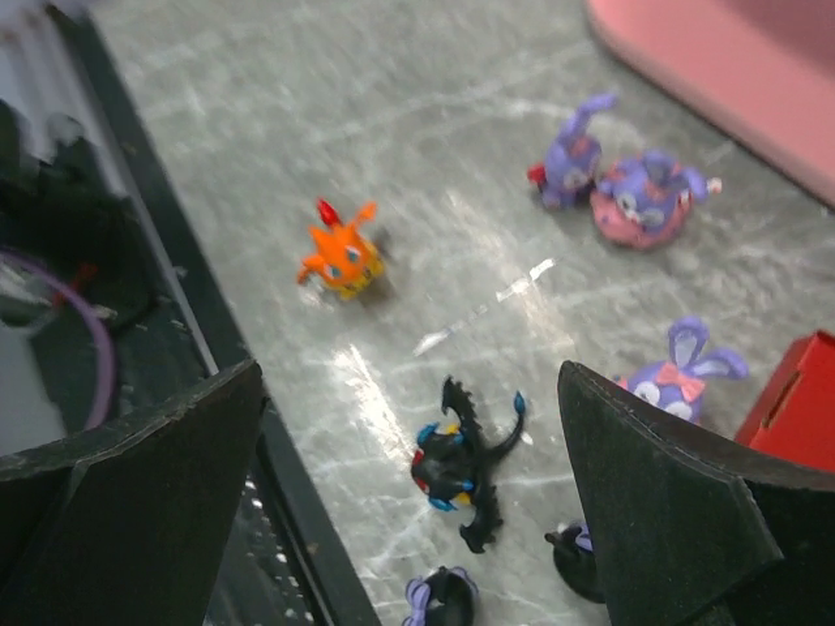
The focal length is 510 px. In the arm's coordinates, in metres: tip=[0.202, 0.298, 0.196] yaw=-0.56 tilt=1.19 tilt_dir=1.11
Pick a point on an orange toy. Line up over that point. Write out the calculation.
Orange toy: at (346, 260)
Where the gripper would land: (491, 426)
Error right in the image ≈ -0.076 m
Error up in the image ≈ 0.095 m
Image right, in the arm's axes = (cos(yaw), sin(yaw)) = (cos(-0.56), sin(-0.56)) = (0.847, -0.531)
Image up, in the arm's axes = (-sin(yaw), cos(yaw)) = (0.531, 0.847)
Move = error right * image right + error up * image up = -0.076 * (0.847, -0.531) + 0.095 * (0.531, 0.847) = (-0.014, 0.121) m
New position = tip + move = (0.202, 0.298) + (-0.014, 0.121) = (0.188, 0.419) m
Distance to move = sqrt((-0.014)^2 + 0.121^2) = 0.122 m
Already lined up (within 0.02 m)? 0.122 >= 0.02, so no
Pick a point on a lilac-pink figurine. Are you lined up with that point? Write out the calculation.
Lilac-pink figurine: at (564, 176)
Where the gripper would land: (491, 426)
Error right in the image ≈ 0.054 m
Error up in the image ≈ 0.143 m
Image right, in the arm's axes = (cos(yaw), sin(yaw)) = (cos(-0.56), sin(-0.56)) = (0.847, -0.531)
Image up, in the arm's axes = (-sin(yaw), cos(yaw)) = (0.531, 0.847)
Move = error right * image right + error up * image up = 0.054 * (0.847, -0.531) + 0.143 * (0.531, 0.847) = (0.122, 0.092) m
New position = tip + move = (0.202, 0.298) + (0.122, 0.092) = (0.324, 0.390) m
Distance to move = sqrt(0.122^2 + 0.092^2) = 0.153 m
Lined up (within 0.02 m)? 0.153 >= 0.02, so no
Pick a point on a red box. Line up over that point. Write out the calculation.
Red box: at (789, 424)
Where the gripper would land: (491, 426)
Error right in the image ≈ 0.158 m
Error up in the image ≈ -0.004 m
Image right, in the arm's axes = (cos(yaw), sin(yaw)) = (cos(-0.56), sin(-0.56)) = (0.847, -0.531)
Image up, in the arm's axes = (-sin(yaw), cos(yaw)) = (0.531, 0.847)
Move = error right * image right + error up * image up = 0.158 * (0.847, -0.531) + (-0.004) * (0.531, 0.847) = (0.132, -0.087) m
New position = tip + move = (0.202, 0.298) + (0.132, -0.087) = (0.334, 0.211) m
Distance to move = sqrt(0.132^2 + (-0.087)^2) = 0.158 m
Already lined up (within 0.02 m)? 0.158 >= 0.02, so no
